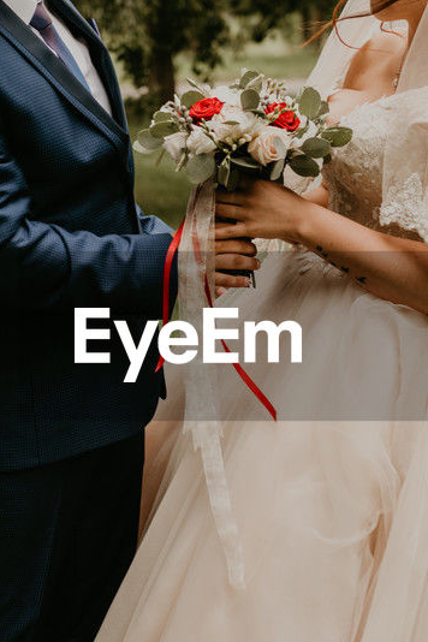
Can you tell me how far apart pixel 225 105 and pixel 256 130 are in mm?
95

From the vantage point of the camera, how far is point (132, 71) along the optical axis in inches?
384

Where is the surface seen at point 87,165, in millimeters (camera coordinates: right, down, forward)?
(-252, -309, 2520)

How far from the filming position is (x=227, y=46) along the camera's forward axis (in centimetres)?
1425

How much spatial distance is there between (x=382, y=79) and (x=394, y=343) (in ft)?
2.23

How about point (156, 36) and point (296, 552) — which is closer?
point (296, 552)

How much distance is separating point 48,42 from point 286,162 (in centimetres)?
54

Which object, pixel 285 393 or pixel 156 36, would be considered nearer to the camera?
pixel 285 393

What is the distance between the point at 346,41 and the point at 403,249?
0.79 meters

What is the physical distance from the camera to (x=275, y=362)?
2.67 m

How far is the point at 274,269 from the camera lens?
291 cm

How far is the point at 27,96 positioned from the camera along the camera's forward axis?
7.86 ft

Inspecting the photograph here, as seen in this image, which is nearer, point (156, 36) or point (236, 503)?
point (236, 503)

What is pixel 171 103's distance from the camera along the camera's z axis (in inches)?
100

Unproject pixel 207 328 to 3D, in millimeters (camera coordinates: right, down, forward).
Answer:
(-14, 16, 2532)

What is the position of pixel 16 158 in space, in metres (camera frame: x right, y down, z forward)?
(-0.38, -0.32, 2.45)

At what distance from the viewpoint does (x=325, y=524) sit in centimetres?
251

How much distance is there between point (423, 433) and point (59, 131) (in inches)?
37.4

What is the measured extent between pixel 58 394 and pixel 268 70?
73.3 feet

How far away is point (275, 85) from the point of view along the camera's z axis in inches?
98.7

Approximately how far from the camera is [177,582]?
101 inches
